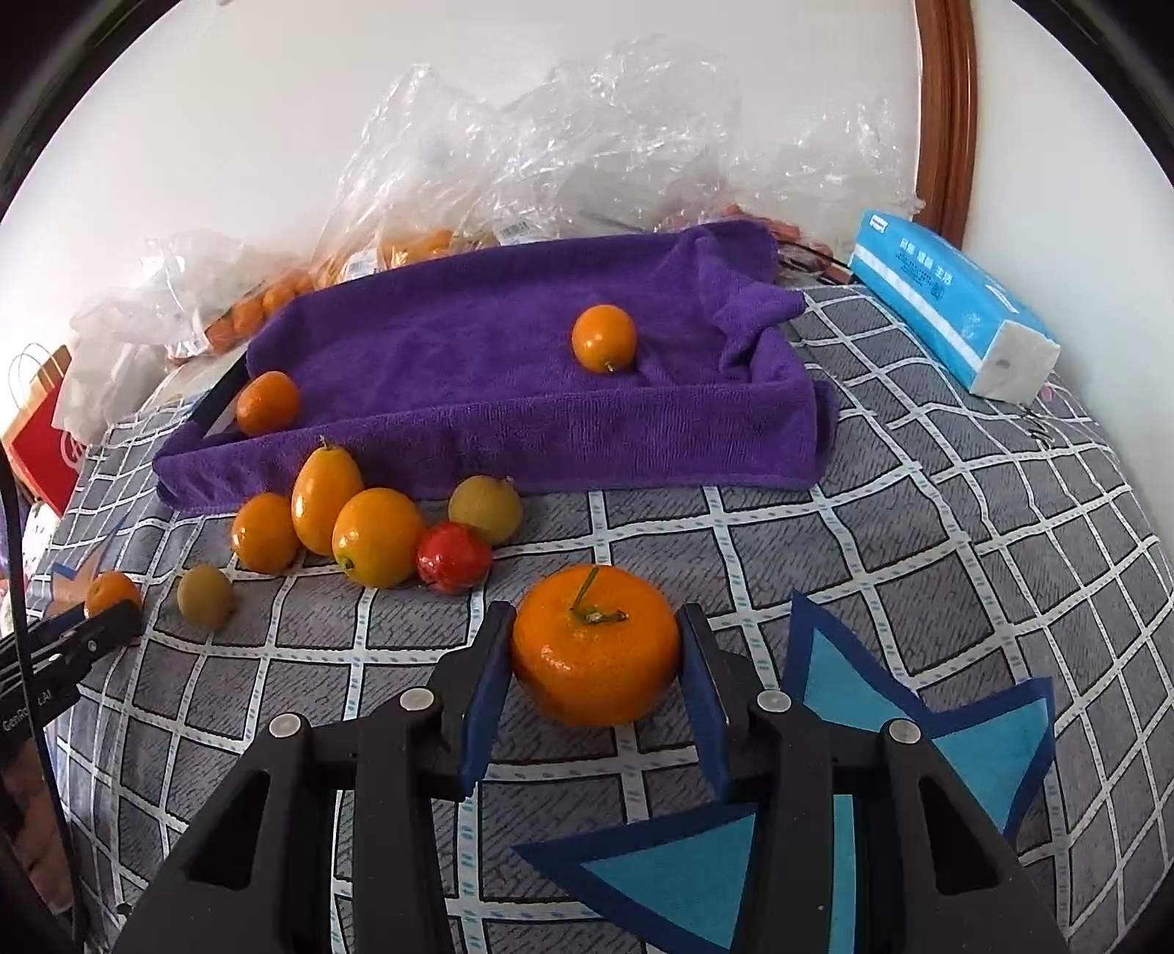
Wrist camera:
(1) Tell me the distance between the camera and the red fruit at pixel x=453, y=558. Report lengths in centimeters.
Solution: roughly 13.3 centimeters
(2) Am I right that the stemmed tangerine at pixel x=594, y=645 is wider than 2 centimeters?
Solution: yes
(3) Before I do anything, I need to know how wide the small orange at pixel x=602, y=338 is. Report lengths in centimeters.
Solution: roughly 3.1 centimeters
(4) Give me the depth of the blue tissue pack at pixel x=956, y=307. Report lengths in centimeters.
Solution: roughly 18.1 centimeters
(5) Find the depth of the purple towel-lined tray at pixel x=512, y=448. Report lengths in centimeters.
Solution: roughly 15.6 centimeters
